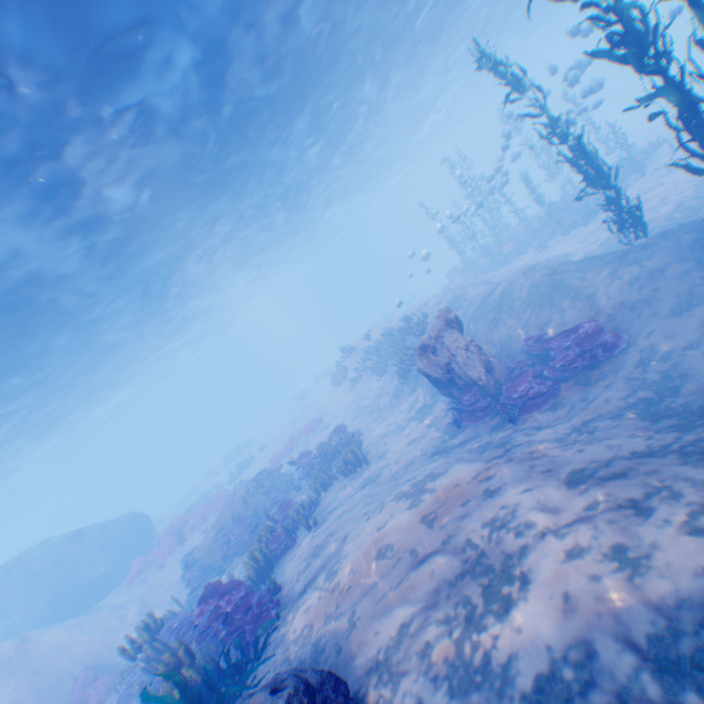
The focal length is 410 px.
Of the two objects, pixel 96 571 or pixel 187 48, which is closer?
pixel 187 48

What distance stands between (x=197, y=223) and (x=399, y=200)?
6552cm

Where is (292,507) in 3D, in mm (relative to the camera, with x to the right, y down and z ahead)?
(-2145, 5514, 14264)

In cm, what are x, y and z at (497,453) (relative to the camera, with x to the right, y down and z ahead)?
(263, 187, 756)

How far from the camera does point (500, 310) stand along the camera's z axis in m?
13.3

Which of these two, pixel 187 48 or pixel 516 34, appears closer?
pixel 187 48

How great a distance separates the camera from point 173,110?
12675 mm

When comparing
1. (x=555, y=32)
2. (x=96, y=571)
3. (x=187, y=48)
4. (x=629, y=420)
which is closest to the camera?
(x=629, y=420)

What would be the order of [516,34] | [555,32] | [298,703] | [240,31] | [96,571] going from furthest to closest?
1. [555,32]
2. [516,34]
3. [96,571]
4. [240,31]
5. [298,703]

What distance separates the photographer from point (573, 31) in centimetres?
1575

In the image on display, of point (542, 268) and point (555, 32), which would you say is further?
point (555, 32)

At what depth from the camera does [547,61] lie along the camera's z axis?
68169 millimetres

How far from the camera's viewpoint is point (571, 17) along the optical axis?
51002mm

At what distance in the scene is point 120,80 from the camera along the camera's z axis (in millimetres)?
10351

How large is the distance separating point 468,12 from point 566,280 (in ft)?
70.5

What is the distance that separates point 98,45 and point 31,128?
8.04ft

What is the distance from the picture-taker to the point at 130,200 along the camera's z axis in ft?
48.7

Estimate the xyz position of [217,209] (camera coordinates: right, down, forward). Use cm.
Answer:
(-694, -722, 2115)

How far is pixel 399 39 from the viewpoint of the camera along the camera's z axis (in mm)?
20532

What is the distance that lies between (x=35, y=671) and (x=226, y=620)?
526 inches

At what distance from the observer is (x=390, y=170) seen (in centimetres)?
4756

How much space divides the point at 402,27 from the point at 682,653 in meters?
24.0

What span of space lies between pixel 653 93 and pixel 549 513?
7.06 metres
